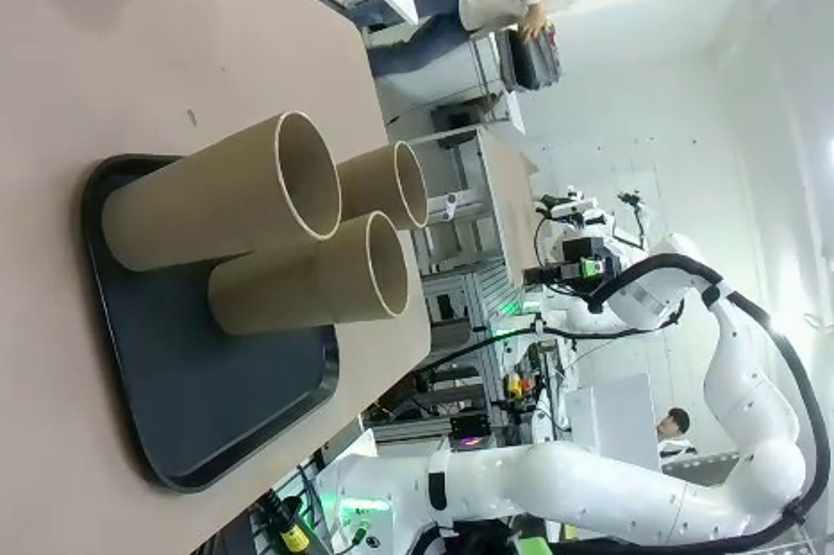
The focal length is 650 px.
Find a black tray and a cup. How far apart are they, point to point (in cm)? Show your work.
Black tray: at (208, 395), depth ~ 52.1 cm
Cup: at (259, 190), depth ~ 37.6 cm
Offset across the image ~ 15.2 cm
Depth offset = 52.1 - 37.6 = 14.5 cm
Straight-line distance = sqrt(offset across the image**2 + depth offset**2) = sqrt(15.2**2 + 14.5**2) = 21.0 cm
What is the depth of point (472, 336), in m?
2.42
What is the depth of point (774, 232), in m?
3.72
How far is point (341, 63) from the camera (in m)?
0.94
